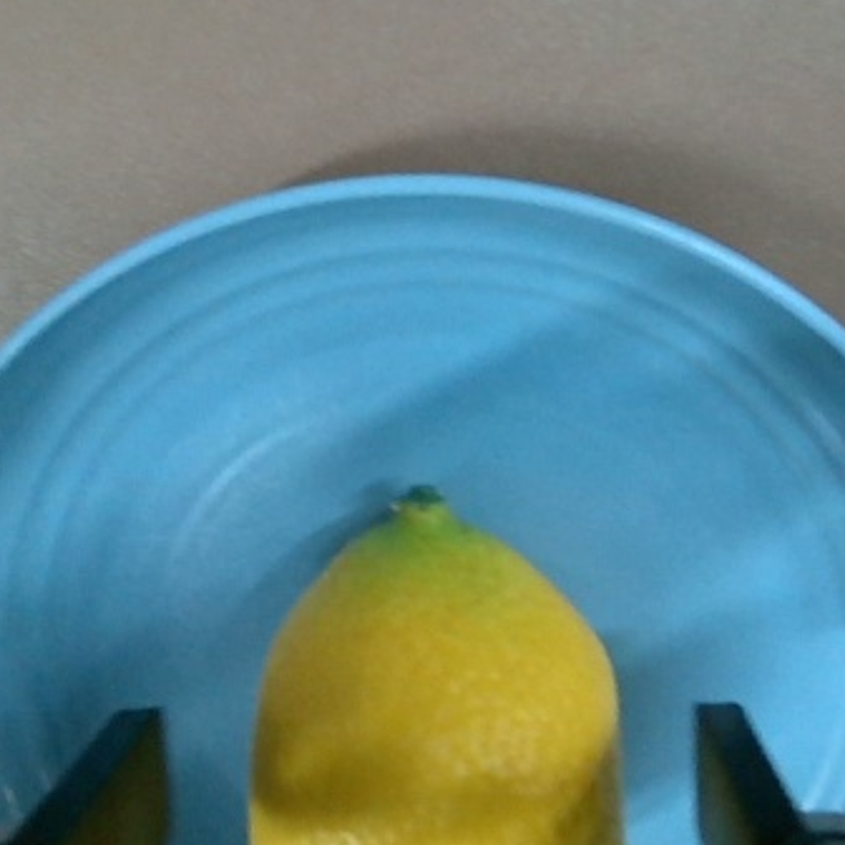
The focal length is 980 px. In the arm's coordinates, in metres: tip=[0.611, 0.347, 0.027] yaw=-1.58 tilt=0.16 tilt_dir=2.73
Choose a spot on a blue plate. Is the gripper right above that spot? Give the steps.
Blue plate: at (622, 398)
Where the gripper would land: (432, 725)
Offset right in the image ≈ 0.032 m
Offset up in the image ≈ 0.051 m
Image right, in the arm's axes = (cos(yaw), sin(yaw)) = (cos(-1.58), sin(-1.58)) = (-0.009, -1.000)
Image up, in the arm's axes = (-sin(yaw), cos(yaw)) = (1.000, -0.009)
Move = offset right × image right + offset up × image up = 0.032 × (-0.009, -1.000) + 0.051 × (1.000, -0.009) = (0.051, -0.032) m
Target = tip + move = (0.611, 0.347) + (0.051, -0.032) = (0.662, 0.315) m
Distance to move = √(0.051² + (-0.032)²) = 0.060 m
Lined up (within 0.02 m)? 0.060 ≥ 0.02, so no
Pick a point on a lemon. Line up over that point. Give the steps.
Lemon: at (436, 826)
Where the gripper would land: (432, 725)
Offset right in the image ≈ 0.004 m
Offset up in the image ≈ 0.006 m (measured in the arm's xy plane; from this camera angle, the point appears below the landing spot)
Image right, in the arm's axes = (cos(yaw), sin(yaw)) = (cos(-1.58), sin(-1.58)) = (-0.009, -1.000)
Image up, in the arm's axes = (-sin(yaw), cos(yaw)) = (1.000, -0.009)
Move = offset right × image right + offset up × image up = 0.004 × (-0.009, -1.000) + 0.006 × (1.000, -0.009) = (0.006, -0.004) m
Target = tip + move = (0.611, 0.347) + (0.006, -0.004) = (0.617, 0.343) m
Distance to move = √(0.006² + (-0.004)²) = 0.007 m
Lined up to begin with (within 0.02 m)? 0.007 < 0.02, so yes
